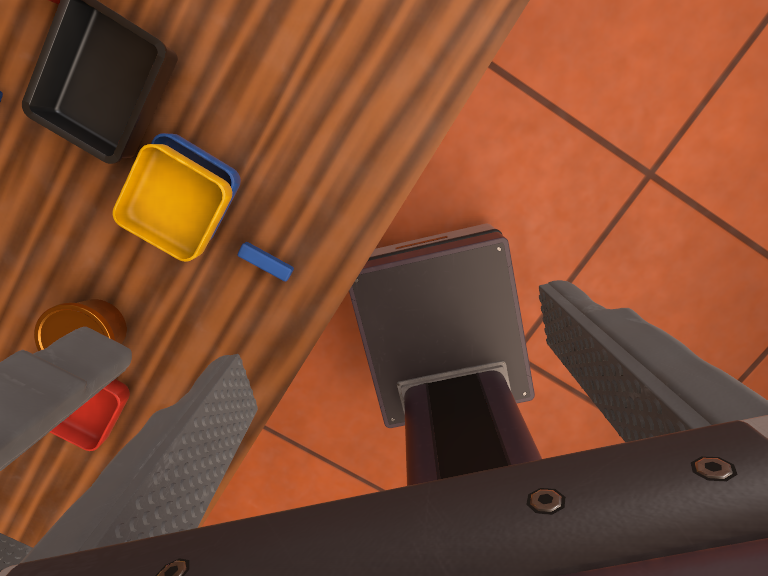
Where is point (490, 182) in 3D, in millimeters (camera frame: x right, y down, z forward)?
(289, -286, 1356)

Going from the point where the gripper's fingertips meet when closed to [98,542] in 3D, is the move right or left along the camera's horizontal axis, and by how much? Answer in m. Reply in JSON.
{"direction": "left", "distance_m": 0.058}

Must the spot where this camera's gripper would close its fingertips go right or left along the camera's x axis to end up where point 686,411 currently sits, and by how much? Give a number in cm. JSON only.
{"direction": "right", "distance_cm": 5.2}

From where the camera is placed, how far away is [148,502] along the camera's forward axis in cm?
11.4

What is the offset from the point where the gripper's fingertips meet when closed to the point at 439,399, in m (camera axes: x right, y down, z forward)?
(0.124, 0.234, 0.964)

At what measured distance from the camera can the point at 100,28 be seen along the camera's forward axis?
53.6 cm

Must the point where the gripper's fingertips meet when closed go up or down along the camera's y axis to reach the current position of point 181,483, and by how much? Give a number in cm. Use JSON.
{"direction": "down", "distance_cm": 2.8}

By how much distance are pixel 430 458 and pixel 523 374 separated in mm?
411

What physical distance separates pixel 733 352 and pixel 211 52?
1.599 metres

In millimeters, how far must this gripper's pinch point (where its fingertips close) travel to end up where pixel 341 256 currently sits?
426

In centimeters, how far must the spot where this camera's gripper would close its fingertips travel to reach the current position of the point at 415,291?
101.2

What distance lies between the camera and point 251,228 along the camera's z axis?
0.595 m

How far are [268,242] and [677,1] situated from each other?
48.98 inches

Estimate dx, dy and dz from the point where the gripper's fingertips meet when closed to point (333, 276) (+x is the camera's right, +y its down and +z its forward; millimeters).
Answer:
(-65, -37, 425)

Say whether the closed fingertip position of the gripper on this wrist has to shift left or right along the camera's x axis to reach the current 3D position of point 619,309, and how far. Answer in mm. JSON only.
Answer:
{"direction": "right", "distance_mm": 62}

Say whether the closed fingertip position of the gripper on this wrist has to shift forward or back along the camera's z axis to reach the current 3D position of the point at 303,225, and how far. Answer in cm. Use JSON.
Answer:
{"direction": "forward", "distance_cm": 40.9}

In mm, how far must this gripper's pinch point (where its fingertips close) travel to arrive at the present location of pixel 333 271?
430

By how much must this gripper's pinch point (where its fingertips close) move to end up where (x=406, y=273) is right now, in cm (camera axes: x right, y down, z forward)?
(5.0, -5.7, 99.7)

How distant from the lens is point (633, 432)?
0.372 feet

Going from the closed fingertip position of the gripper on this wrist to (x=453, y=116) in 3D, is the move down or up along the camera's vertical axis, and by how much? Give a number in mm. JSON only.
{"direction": "up", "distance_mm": 213}
